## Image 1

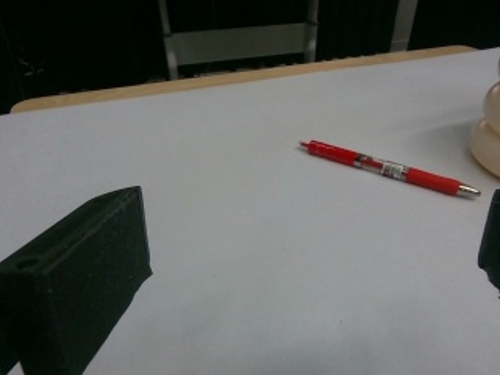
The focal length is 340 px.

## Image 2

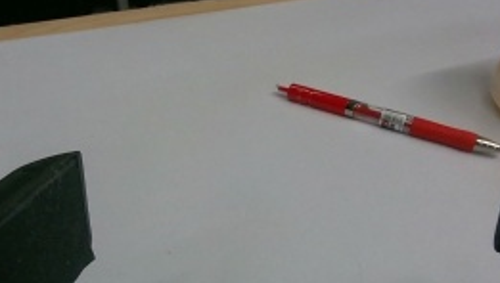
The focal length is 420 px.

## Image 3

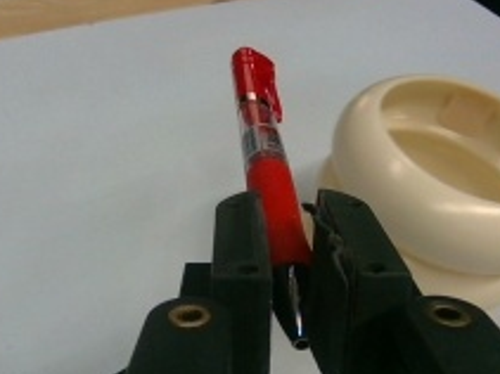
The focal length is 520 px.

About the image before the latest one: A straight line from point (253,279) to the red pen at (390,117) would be 14.6 cm long.
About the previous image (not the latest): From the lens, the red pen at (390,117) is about 26.8 cm away.
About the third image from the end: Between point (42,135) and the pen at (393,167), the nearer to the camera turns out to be the pen at (393,167).
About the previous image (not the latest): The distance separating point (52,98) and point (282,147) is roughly 17.1 cm.
